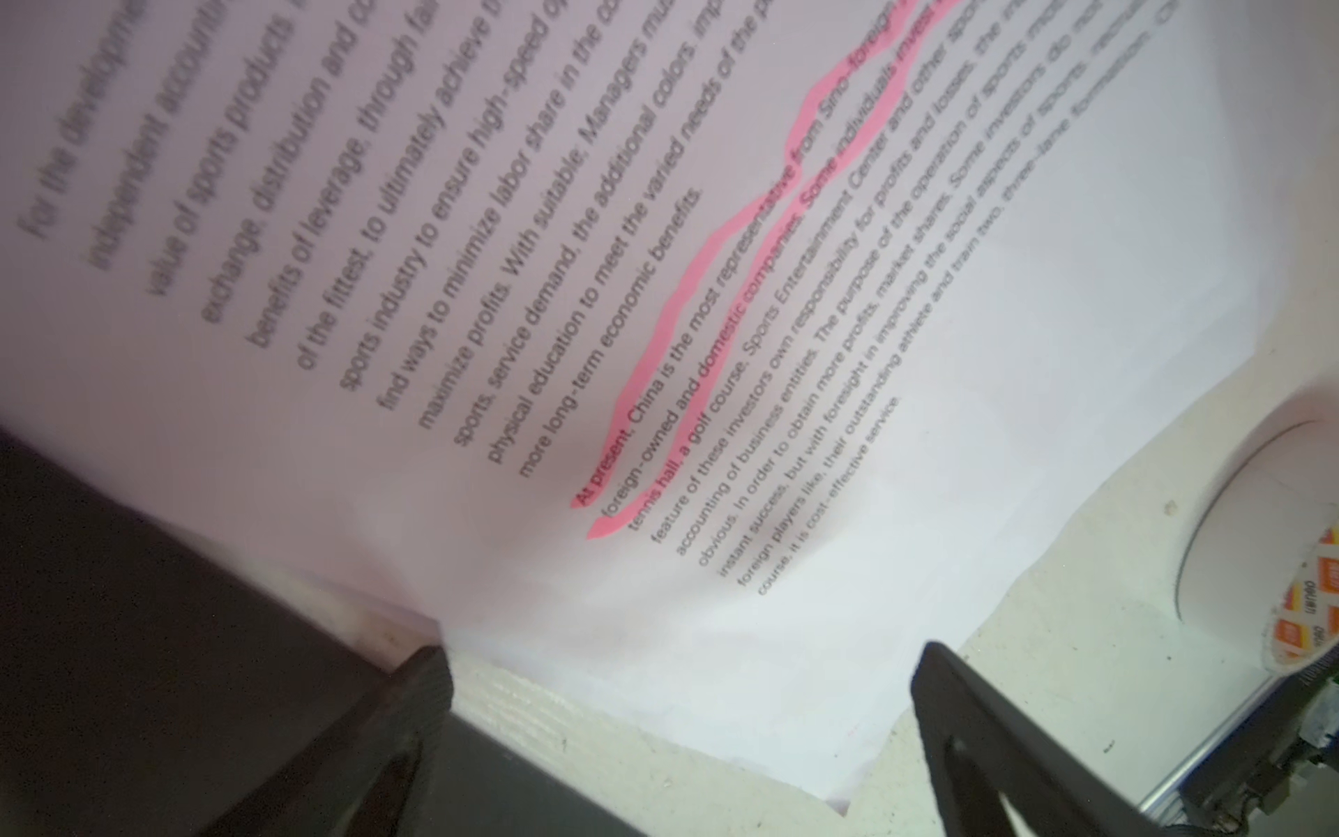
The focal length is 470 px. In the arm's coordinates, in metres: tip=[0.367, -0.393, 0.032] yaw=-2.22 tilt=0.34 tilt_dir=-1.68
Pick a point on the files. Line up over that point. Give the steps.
Files: pixel (653, 363)
Going straight down, the gripper lands at: (646, 620)
Error right in the picture ≈ 0.002 m
Error up in the picture ≈ 0.058 m
Picture right, in the arm's axes = (cos(yaw), sin(yaw)) = (cos(-2.22), sin(-2.22)) = (-0.605, -0.797)
Picture up, in the arm's axes = (-sin(yaw), cos(yaw)) = (0.797, -0.605)
Move = error right × picture right + error up × picture up = 0.002 × (-0.605, -0.797) + 0.058 × (0.797, -0.605) = (0.045, -0.037) m
Target = tip + move = (0.367, -0.393) + (0.045, -0.037) = (0.412, -0.430) m
Distance to move = √(0.045² + (-0.037)²) = 0.058 m
Already lined up (within 0.02 m)? 0.058 ≥ 0.02, so no
